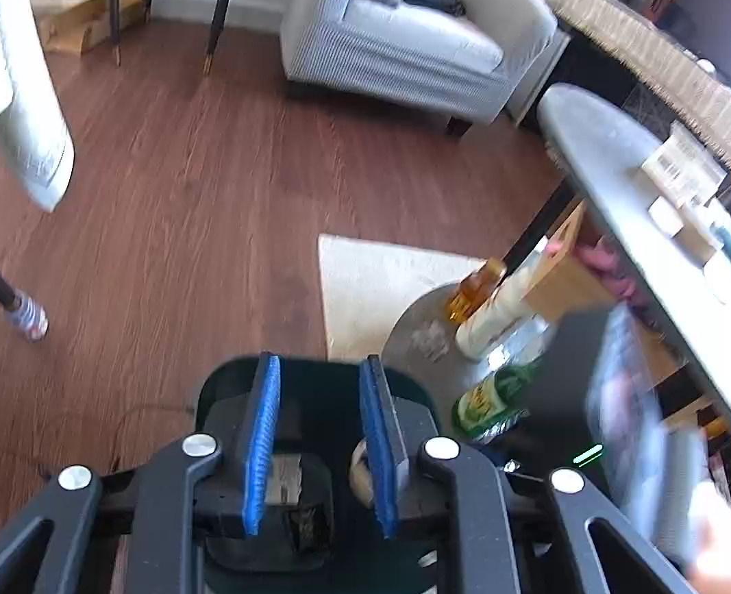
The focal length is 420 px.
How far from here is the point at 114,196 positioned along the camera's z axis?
716mm

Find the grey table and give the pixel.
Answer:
(688, 286)

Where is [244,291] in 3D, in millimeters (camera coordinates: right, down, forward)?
(-210, -8, 712)

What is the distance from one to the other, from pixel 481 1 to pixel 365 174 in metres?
0.72

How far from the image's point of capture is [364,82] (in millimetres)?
1031

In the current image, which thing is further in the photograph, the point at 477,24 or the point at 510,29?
the point at 477,24

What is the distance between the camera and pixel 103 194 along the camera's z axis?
2.319 feet

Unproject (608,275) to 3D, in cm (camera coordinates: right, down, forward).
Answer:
(24.9, -1.6, 38.0)

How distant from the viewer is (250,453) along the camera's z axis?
0.272 feet

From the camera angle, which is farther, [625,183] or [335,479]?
[335,479]

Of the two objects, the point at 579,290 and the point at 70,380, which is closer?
the point at 579,290

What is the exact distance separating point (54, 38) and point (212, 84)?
0.65 m

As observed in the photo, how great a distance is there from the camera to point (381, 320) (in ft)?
2.57

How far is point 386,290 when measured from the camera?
32.62 inches

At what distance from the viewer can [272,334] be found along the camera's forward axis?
685 mm

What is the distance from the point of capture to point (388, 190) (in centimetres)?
101.3

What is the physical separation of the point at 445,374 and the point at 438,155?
817 mm

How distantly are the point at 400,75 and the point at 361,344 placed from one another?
2.421 feet
